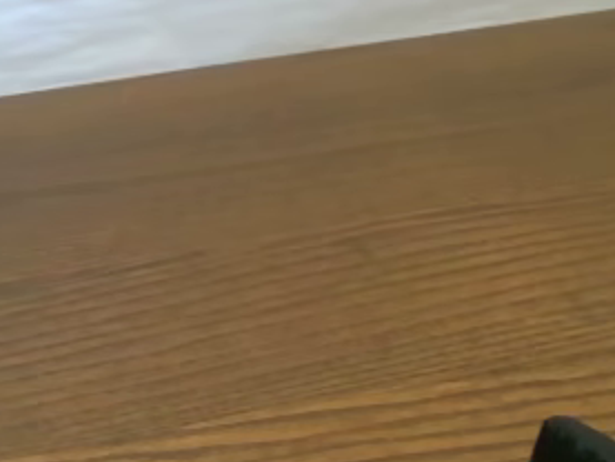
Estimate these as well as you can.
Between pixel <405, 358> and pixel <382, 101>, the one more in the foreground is pixel <405, 358>.
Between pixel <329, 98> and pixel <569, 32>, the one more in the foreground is pixel <329, 98>.
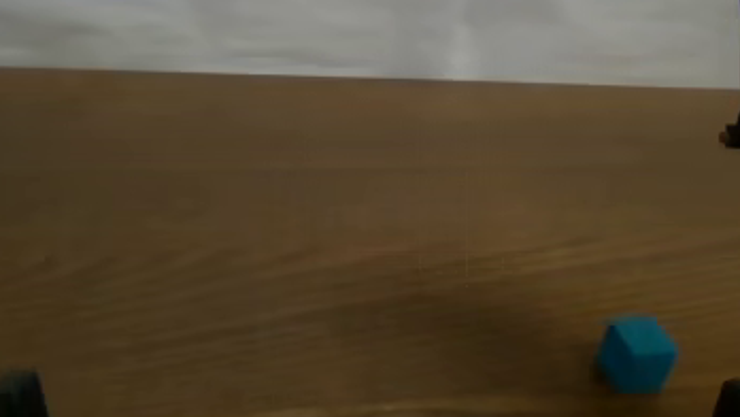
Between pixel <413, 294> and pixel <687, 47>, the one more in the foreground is pixel <413, 294>.
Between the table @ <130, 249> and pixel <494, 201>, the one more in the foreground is the table @ <130, 249>.
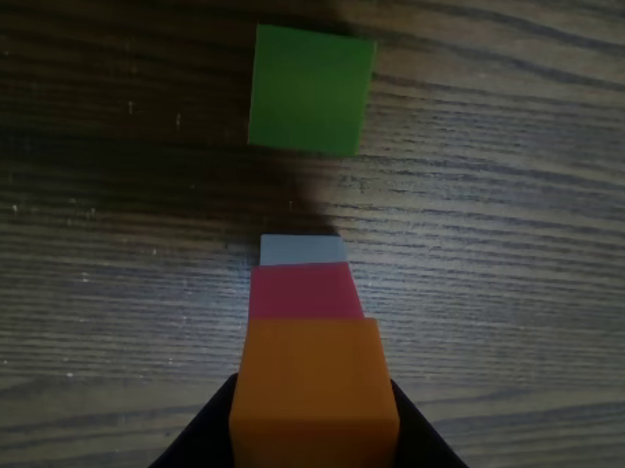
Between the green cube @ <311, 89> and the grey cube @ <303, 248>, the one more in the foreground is the green cube.
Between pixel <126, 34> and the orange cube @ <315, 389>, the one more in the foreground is the orange cube @ <315, 389>.
